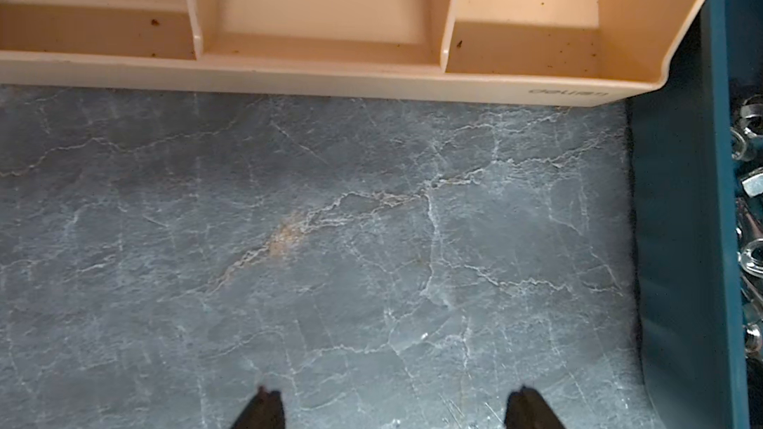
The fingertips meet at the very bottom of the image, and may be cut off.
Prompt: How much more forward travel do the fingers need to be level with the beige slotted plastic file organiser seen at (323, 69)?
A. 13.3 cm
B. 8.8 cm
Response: B.

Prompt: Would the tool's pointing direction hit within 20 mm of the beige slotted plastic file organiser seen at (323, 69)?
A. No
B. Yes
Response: A.

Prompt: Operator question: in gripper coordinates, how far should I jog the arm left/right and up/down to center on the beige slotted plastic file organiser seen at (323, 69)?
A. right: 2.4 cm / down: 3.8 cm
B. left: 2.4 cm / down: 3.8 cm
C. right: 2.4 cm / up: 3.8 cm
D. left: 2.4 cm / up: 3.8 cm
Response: D.

